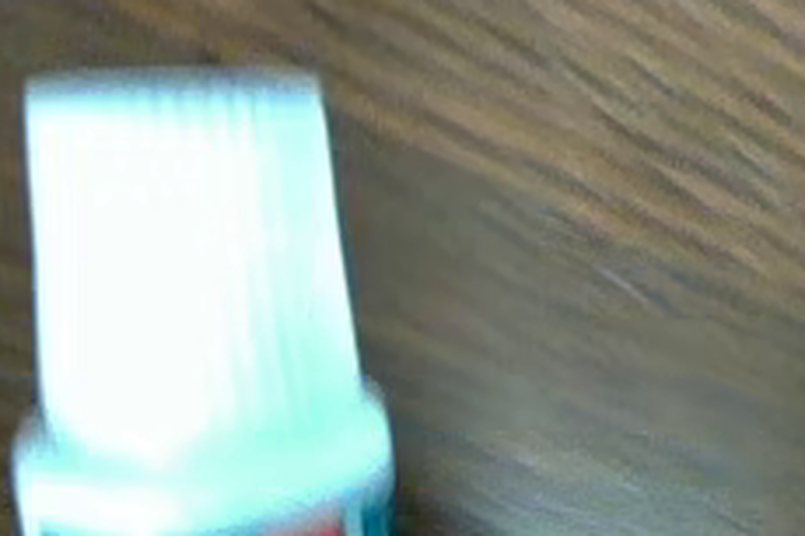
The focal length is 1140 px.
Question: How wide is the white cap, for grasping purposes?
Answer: 0.8 inches

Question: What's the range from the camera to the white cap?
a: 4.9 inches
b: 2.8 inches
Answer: b

